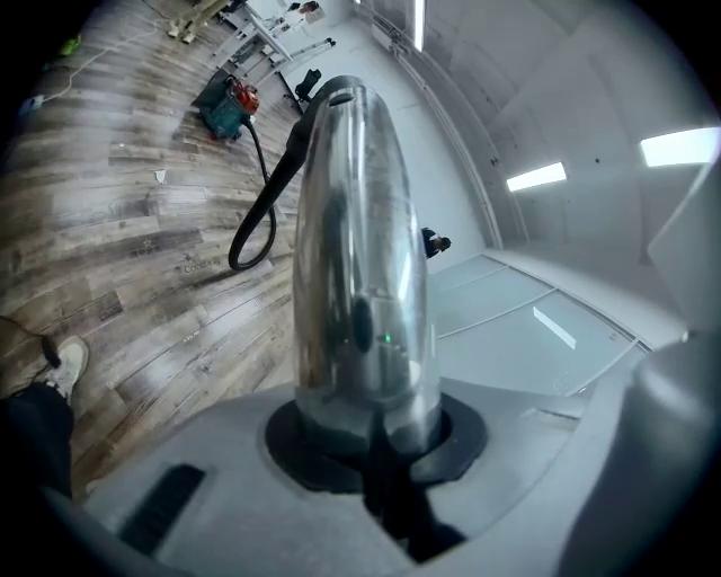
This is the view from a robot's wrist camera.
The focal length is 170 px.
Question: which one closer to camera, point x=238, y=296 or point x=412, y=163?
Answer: point x=238, y=296

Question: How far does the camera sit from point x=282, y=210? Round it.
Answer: 5 feet

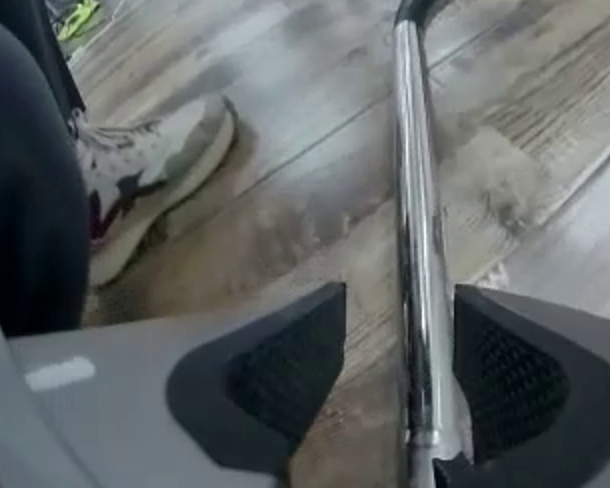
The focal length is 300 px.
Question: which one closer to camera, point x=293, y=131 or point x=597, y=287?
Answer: point x=597, y=287

